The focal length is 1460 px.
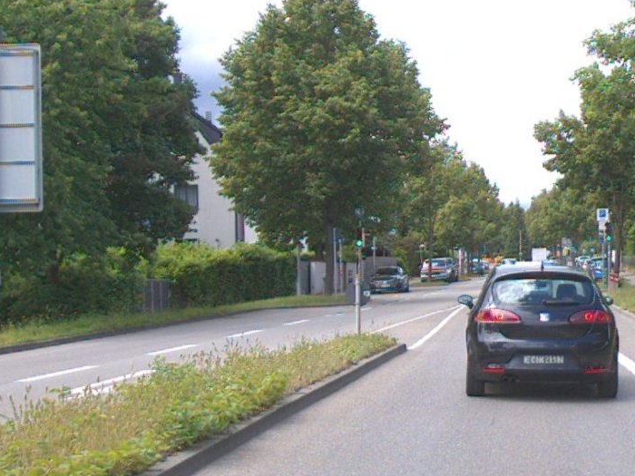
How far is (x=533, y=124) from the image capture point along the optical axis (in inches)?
2921

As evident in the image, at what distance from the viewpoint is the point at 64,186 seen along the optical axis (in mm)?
37095

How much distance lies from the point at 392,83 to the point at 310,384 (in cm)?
4341

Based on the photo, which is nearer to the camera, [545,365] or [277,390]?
[277,390]

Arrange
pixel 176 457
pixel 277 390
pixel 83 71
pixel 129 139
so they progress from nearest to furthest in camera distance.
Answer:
pixel 176 457 → pixel 277 390 → pixel 83 71 → pixel 129 139

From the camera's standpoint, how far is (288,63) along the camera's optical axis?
191 feet

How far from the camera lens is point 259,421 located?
12993 millimetres

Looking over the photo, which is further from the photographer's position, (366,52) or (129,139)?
(366,52)

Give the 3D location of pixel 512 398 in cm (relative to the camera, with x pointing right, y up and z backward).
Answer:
(216, -171, -1617)

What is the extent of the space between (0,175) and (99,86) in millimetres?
7890

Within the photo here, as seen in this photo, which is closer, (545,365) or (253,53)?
(545,365)

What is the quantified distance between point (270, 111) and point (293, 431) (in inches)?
1809

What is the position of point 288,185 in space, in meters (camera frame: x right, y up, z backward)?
(-1.10, 2.01, -59.85)

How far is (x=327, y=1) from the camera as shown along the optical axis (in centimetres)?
6036

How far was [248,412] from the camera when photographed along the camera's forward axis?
12314 millimetres

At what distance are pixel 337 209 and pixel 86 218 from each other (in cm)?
2050

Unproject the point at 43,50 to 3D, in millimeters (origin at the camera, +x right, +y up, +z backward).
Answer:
(-5957, 3929, -33684)

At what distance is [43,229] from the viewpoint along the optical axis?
37815mm

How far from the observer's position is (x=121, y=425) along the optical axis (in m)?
10.6

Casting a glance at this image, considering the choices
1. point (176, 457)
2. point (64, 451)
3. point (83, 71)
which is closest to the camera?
point (64, 451)

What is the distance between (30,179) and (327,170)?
2527 centimetres

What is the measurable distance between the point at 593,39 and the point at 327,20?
17.5m

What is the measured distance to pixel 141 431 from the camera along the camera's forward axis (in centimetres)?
1067
